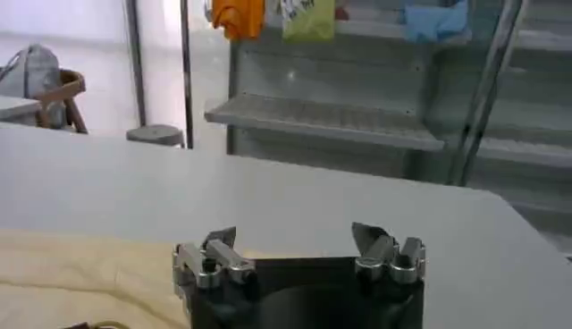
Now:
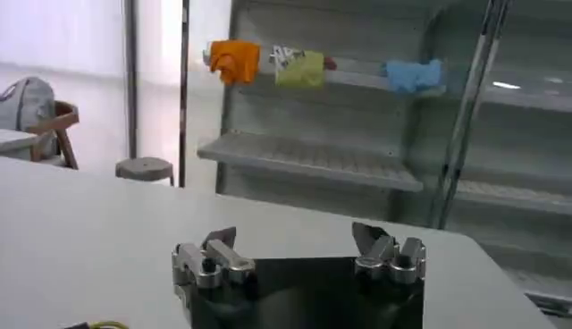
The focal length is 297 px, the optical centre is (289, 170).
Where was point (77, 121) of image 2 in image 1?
[83, 89]
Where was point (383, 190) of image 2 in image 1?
[401, 150]
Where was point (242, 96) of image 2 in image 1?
[249, 55]
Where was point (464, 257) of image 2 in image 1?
[491, 215]
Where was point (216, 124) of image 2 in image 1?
[224, 87]
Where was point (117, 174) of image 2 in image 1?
[126, 139]
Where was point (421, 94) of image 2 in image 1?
[443, 43]
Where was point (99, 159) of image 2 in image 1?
[110, 128]
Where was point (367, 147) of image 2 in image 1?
[383, 106]
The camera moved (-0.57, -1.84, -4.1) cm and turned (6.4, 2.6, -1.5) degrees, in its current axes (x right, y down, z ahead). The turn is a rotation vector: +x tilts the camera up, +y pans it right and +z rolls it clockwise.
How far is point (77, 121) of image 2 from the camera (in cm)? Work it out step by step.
Match in image 1: (83, 89)
Lens distortion: small
Without the rotation = (83, 89) rotated by (-6.4, -2.6, 1.5) degrees = (70, 116)
Shift in x = 70 - 77 = -7 px, too small to triangulate
Depth by eye ≈ 157.0 cm
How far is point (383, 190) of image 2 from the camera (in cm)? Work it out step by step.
Match in image 1: (401, 150)
Lens distortion: small
Without the rotation = (401, 150) rotated by (-6.4, -2.6, 1.5) degrees = (386, 186)
Shift in y = 186 - 190 = -4 px, too small to triangulate
Depth by eye ≈ 149.0 cm
